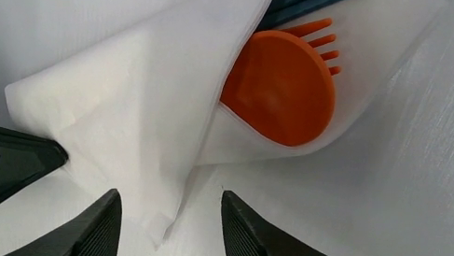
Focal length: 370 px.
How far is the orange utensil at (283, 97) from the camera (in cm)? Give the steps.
True size ≈ 4.0 cm
Endpoints: (270, 31), (293, 146)
Size in the image = √((293 − 270)² + (146 − 31)²) = 117 px
Depth = focal length × true size ÷ size in the image = 370 × 4.0 ÷ 117 = 12.6 cm
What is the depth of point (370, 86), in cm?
12.2
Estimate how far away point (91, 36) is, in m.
0.19
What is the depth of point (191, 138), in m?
0.16
